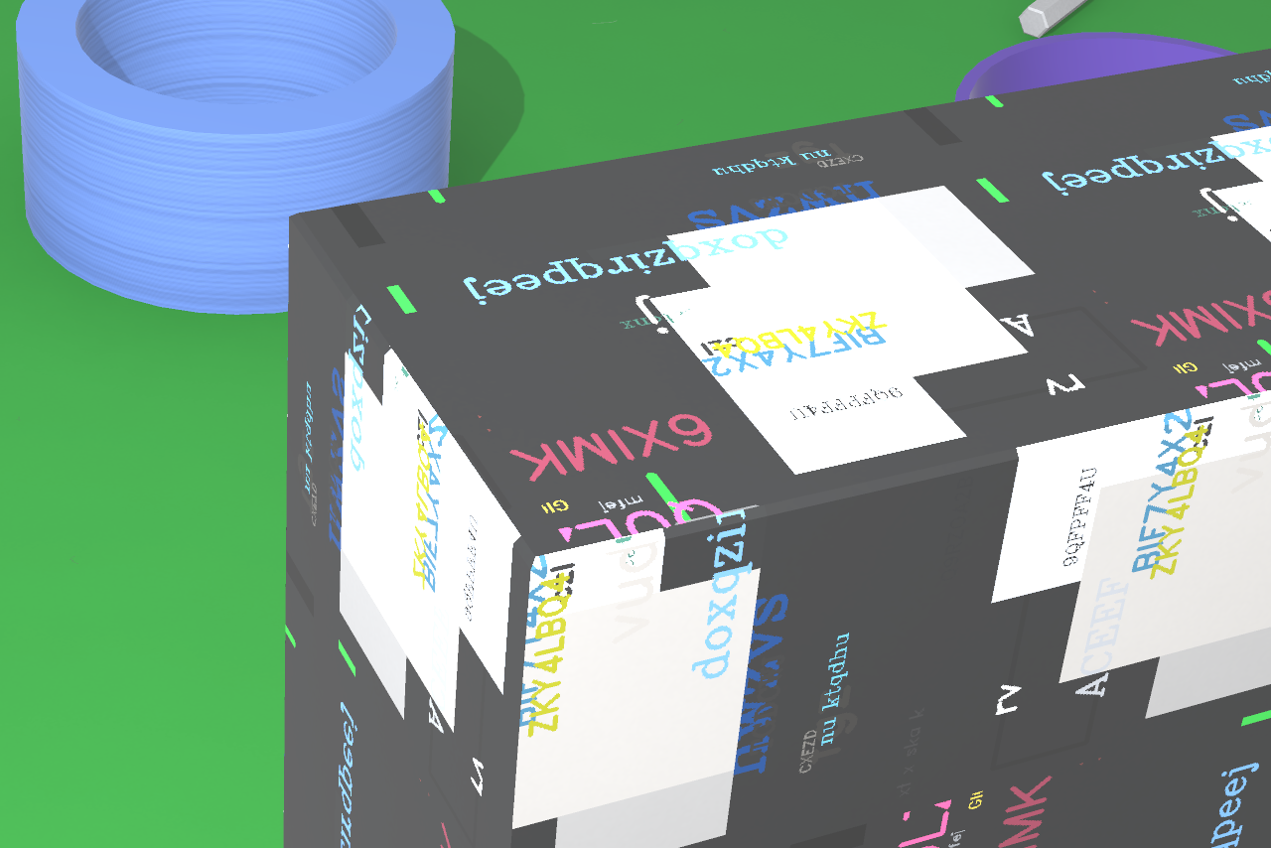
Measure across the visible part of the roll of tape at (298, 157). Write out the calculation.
True size ≈ 10.0 cm
Edges: (23, 157), (448, 157)
Size in pixels = 448 - 23 = 425 px
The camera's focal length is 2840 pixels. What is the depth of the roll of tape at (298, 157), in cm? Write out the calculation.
Depth = focal length * true size / size in pixels = 2840 * 10.0 / 425 = 66.8 cm
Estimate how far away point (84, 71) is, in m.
0.652
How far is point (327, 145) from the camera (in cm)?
64.3
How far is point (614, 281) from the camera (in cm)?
30.9
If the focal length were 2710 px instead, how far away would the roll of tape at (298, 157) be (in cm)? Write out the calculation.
Depth = focal length * true size / size in pixels = 2710 * 10.0 / 425 = 63.8 cm
